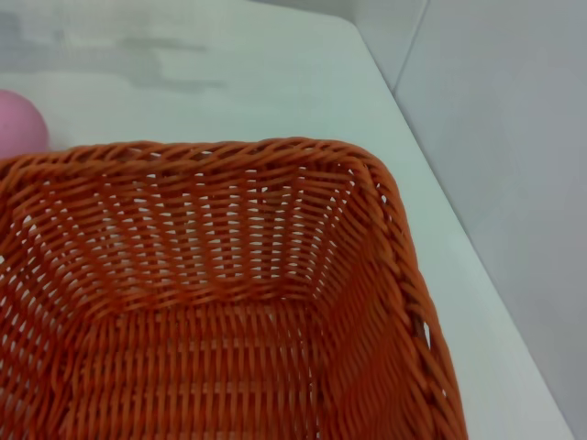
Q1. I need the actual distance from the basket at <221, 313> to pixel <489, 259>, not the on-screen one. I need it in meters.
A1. 0.213 m

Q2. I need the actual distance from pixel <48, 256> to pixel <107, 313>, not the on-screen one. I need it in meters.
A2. 0.059 m

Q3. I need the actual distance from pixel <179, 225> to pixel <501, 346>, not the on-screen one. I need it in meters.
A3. 0.237 m

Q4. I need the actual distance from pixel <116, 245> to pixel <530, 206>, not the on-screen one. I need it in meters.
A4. 0.270 m

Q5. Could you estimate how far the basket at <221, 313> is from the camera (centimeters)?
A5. 35.1 cm

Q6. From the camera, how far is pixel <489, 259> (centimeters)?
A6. 43.0 cm

